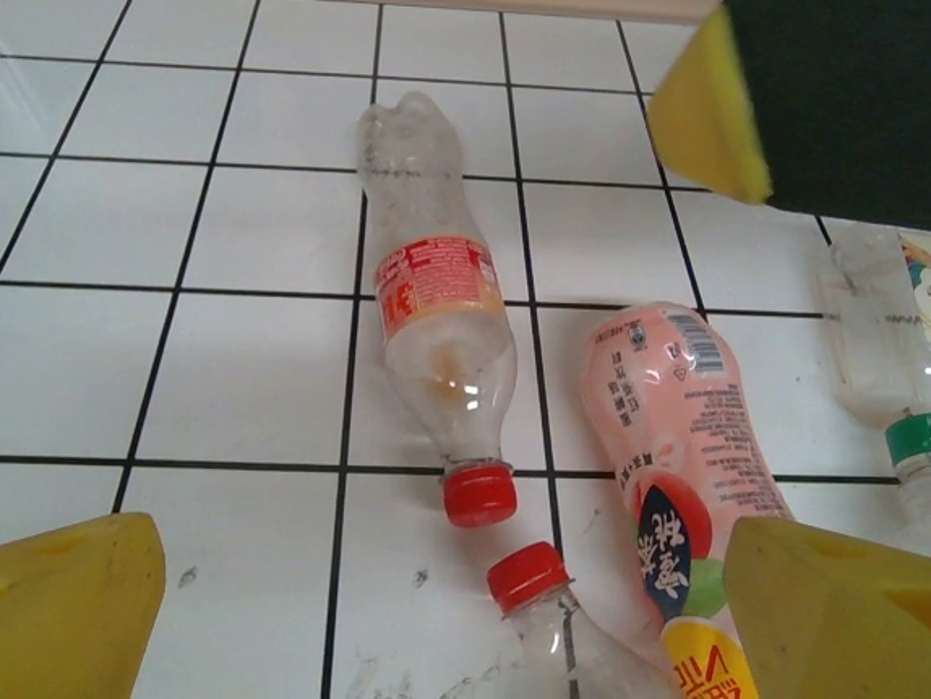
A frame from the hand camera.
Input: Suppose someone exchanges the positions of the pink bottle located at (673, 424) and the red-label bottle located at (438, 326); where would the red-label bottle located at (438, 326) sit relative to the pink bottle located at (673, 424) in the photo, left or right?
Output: right
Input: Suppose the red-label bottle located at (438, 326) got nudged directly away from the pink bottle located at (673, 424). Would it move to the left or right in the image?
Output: left
